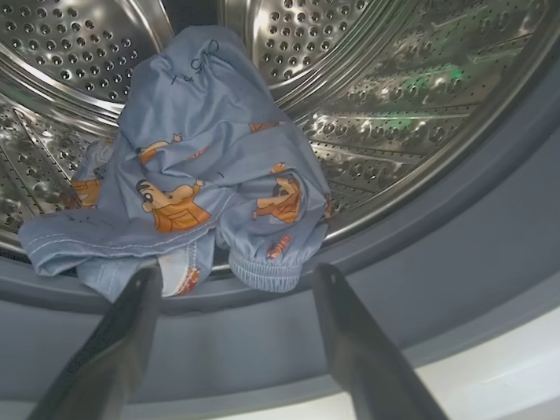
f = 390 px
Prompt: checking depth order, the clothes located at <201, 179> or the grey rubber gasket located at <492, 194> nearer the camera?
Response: the grey rubber gasket

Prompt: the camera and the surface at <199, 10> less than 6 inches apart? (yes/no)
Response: no

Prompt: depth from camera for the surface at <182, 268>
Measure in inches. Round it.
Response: 8 inches

